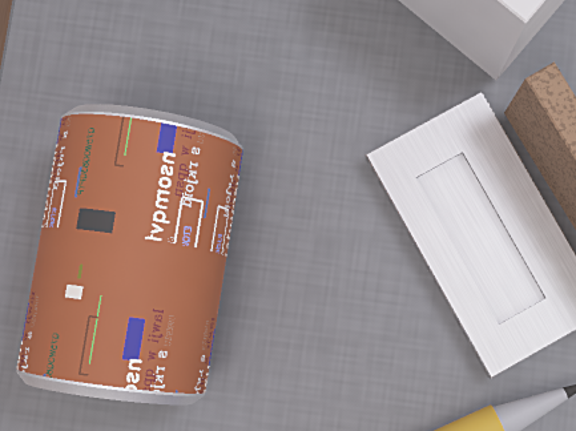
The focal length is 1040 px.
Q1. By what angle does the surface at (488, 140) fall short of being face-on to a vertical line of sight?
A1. 0 degrees

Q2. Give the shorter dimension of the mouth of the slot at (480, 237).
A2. 0.9 in

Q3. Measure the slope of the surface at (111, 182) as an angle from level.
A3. 7 degrees

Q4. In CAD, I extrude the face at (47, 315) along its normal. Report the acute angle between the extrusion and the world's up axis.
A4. 36 degrees

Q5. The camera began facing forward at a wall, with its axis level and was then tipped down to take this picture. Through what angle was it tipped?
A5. 82 degrees

